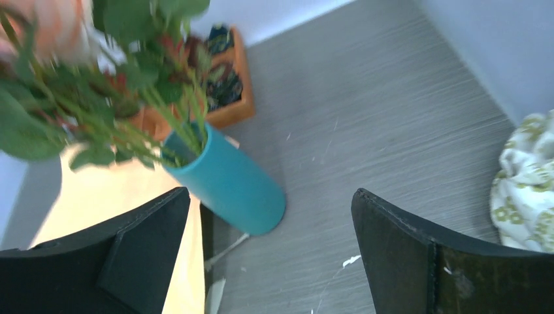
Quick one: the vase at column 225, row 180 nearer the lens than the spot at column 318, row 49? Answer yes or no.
Yes.
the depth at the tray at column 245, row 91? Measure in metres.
Approx. 0.569 m.
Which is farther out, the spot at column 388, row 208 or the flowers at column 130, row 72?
The flowers at column 130, row 72.
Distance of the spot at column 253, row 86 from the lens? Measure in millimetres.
Approx. 637 mm.
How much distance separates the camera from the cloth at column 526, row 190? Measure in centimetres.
Approx. 28.3 cm.
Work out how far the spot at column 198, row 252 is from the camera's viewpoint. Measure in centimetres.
Approx. 41.5 cm.
